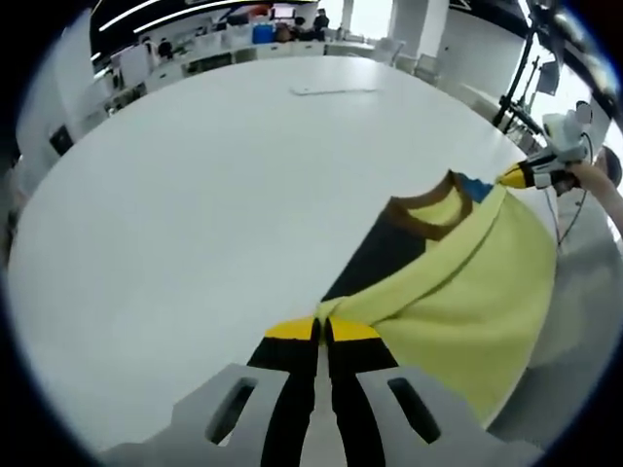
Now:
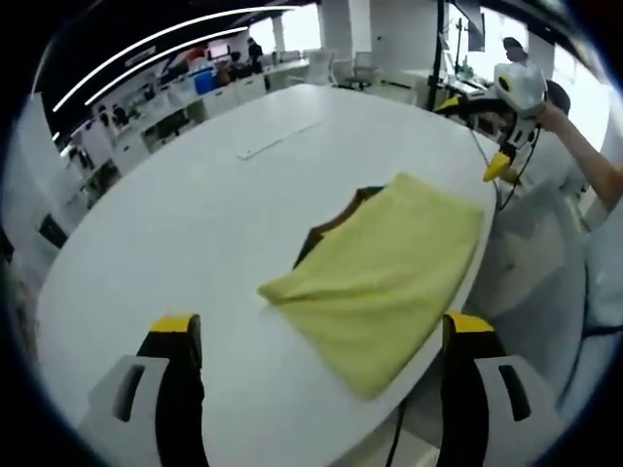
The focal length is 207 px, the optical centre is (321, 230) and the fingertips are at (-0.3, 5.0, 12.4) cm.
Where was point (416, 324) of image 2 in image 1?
[499, 374]
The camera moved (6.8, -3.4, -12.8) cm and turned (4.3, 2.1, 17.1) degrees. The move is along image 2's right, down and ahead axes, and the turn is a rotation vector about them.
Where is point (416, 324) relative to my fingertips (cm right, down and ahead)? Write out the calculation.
Match in image 1: (499, 374)
Lens distortion: too large to triangulate
Estimated depth ≈ 22.4 cm
Right of the camera ≈ 12.1 cm
Down from the camera ≈ 12.0 cm
Offset = (right, down, depth) - fingertips = (12.1, 12.0, 22.4) - (-0.3, 5.0, 12.4) = (12.4, 7.0, 10.0) cm
Between the fingers? no
